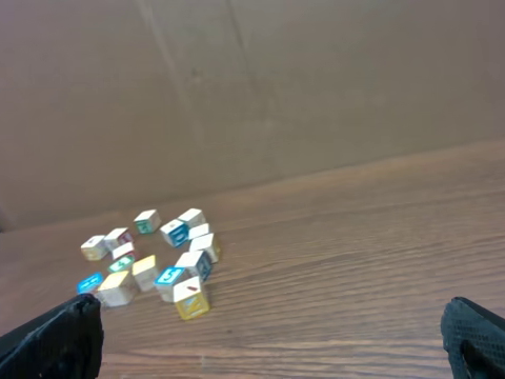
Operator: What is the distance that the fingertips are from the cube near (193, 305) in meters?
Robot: 0.312
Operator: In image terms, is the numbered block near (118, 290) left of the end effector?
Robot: Yes.
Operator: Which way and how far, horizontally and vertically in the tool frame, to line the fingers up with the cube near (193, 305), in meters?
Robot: 0.097 left; 0.203 down
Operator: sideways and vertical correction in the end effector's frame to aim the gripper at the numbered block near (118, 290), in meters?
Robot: 0.207 left; 0.225 down
